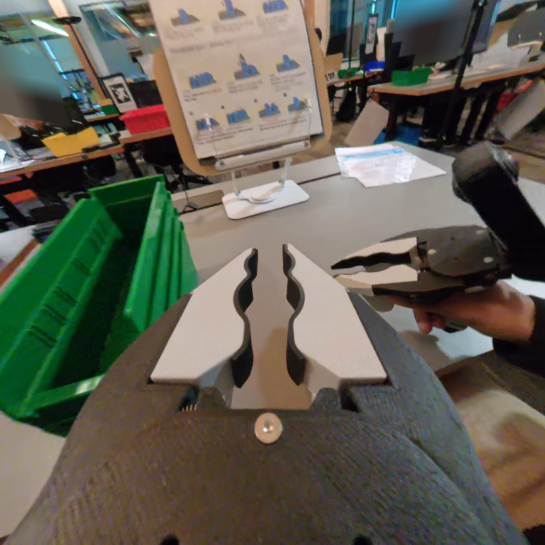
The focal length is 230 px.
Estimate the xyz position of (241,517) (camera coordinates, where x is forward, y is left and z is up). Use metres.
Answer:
(0.039, 0.005, -0.042)

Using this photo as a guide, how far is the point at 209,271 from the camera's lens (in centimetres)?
44.6

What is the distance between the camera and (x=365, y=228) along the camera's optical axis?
486 millimetres

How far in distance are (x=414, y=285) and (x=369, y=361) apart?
17.7 centimetres

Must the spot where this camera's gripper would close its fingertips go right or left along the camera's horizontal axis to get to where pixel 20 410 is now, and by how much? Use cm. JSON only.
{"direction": "left", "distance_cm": 17.0}

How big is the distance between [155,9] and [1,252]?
689 millimetres

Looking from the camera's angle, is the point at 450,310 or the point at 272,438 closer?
the point at 272,438

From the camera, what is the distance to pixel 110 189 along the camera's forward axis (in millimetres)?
334

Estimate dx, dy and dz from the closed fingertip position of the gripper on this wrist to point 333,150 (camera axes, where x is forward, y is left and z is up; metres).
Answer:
(2.988, -0.832, 1.660)

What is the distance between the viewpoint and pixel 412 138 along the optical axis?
2412 millimetres

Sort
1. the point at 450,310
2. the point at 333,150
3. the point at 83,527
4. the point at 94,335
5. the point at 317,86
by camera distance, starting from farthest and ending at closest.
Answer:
1. the point at 333,150
2. the point at 317,86
3. the point at 94,335
4. the point at 450,310
5. the point at 83,527

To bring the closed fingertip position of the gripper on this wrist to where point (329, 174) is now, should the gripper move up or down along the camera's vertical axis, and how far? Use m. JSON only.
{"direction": "up", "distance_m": 0.294}

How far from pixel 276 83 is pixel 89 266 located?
1.592 ft

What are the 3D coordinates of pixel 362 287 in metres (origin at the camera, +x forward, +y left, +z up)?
(0.245, -0.096, -0.016)

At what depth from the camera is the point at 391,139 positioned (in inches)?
92.97

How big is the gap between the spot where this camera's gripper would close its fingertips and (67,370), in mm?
209

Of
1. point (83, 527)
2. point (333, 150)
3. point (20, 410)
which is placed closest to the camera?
point (83, 527)

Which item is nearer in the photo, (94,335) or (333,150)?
(94,335)

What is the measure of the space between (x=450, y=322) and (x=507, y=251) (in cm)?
10.7

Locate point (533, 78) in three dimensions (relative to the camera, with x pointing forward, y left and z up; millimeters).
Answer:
(2140, -2442, 1813)

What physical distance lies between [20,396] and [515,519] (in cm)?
43.9

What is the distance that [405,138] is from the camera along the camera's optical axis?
2.433 m

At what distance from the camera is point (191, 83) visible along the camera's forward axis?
0.444 m

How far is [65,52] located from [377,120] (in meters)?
6.094

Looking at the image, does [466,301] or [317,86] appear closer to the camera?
[466,301]

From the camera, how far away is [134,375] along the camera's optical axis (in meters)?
0.064

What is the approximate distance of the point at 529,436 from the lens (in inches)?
10.40
